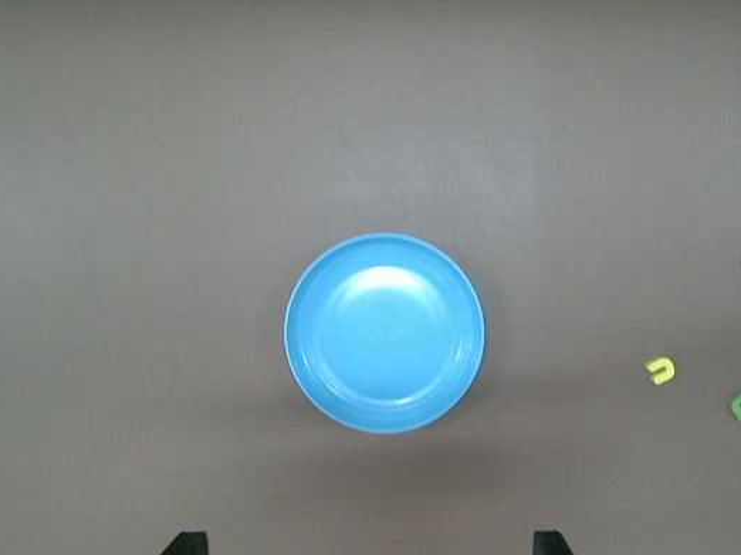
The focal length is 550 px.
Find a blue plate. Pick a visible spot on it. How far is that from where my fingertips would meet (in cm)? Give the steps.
Where the fingertips would meet: pixel (373, 543), depth: about 16.4 cm
Blue plate: pixel (383, 335), depth: about 56.3 cm
Forward = object depth - fingertip depth = 56.3 - 16.4 = 39.9 cm
Right of the fingertips: about -1.4 cm
Down from the fingertips: about -6.2 cm
Total distance = sqrt(forward^2 + right^2 + down^2) = sqrt(39.9^2 + (-1.4)^2 + (-6.2)^2) = 40.4 cm
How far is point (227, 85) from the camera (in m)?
0.543
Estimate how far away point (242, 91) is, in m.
0.544
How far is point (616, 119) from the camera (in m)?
0.542
